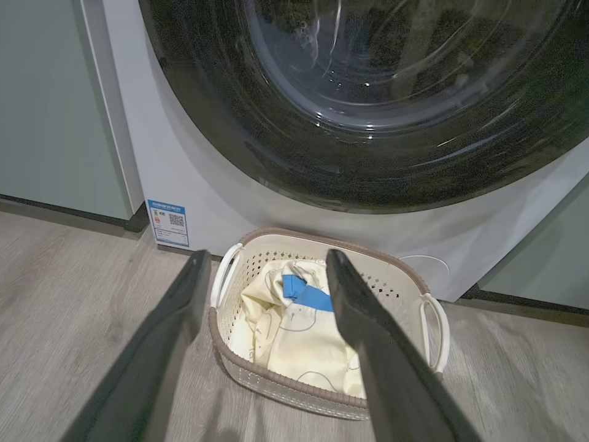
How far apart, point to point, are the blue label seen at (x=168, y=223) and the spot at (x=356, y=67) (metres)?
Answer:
0.398 meters
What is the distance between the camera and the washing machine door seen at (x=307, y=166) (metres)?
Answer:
0.377 meters
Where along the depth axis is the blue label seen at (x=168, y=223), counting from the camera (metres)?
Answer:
0.530 meters
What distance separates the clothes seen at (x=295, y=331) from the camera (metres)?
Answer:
0.373 meters
